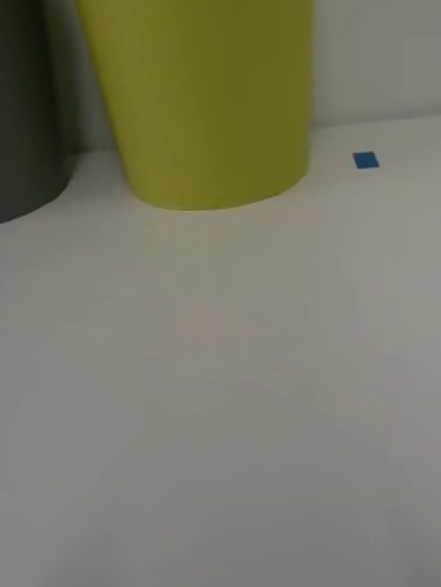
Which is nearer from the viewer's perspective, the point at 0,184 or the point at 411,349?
the point at 411,349

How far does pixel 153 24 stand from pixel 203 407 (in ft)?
0.841

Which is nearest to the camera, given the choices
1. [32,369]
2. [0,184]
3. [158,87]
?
[32,369]

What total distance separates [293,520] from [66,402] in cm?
12.8

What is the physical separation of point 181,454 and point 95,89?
444mm

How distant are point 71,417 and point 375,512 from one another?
144mm

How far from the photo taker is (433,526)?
0.236 m

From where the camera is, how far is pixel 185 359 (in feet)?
1.093

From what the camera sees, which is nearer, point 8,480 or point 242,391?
point 8,480

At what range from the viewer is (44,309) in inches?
15.38

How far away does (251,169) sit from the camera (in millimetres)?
475

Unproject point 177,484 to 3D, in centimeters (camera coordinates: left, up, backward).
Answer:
(1.7, -7.7, -26.5)

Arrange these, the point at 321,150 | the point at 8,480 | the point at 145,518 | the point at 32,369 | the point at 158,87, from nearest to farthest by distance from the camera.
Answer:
1. the point at 145,518
2. the point at 8,480
3. the point at 32,369
4. the point at 158,87
5. the point at 321,150

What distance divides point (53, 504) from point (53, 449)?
0.099ft

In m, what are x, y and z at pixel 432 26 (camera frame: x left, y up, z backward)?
(-0.203, 0.256, -0.580)

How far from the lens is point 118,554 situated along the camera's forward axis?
24.2cm

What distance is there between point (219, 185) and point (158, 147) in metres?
0.055

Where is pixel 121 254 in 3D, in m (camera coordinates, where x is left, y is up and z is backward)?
(0.069, 0.028, -0.442)

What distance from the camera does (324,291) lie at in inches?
14.70

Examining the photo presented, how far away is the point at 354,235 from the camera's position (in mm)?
427

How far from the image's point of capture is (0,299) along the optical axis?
40.6 centimetres

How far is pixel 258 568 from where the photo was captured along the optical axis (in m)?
0.231

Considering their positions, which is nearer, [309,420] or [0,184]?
[309,420]
